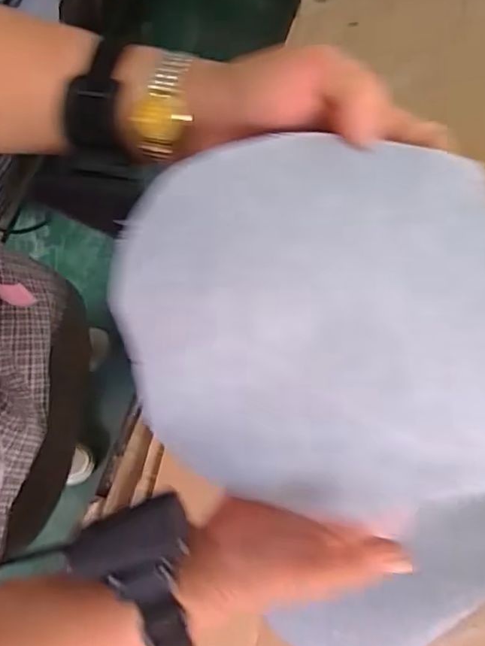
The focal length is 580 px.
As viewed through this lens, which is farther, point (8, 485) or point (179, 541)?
point (8, 485)

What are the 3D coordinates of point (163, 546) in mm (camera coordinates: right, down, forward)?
(-47, 122, 337)

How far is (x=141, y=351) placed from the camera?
300 mm

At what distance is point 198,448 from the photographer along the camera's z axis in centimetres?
36.0

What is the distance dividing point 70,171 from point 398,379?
1.14m

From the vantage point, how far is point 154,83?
0.953 feet

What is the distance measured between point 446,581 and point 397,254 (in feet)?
1.37

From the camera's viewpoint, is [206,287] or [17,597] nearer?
[206,287]

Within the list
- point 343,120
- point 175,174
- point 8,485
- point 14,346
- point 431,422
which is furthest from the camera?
point 14,346

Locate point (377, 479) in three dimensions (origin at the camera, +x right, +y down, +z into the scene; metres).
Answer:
(0.071, 0.084, 0.349)

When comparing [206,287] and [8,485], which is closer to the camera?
[206,287]

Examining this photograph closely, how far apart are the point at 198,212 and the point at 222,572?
0.23 meters

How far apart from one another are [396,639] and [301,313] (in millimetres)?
409

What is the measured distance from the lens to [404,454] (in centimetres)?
33.6

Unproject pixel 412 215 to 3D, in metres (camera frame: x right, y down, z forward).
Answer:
(0.073, -0.049, 0.267)

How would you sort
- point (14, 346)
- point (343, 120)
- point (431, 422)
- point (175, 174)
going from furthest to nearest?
1. point (14, 346)
2. point (431, 422)
3. point (343, 120)
4. point (175, 174)

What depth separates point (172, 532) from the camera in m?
0.34

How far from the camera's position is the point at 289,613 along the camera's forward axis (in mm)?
559

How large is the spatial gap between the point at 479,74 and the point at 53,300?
24.21 inches

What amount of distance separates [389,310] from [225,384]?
0.305 feet

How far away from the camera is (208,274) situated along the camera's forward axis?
0.847 feet

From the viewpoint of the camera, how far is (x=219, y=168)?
250mm

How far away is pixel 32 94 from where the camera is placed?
0.29 m
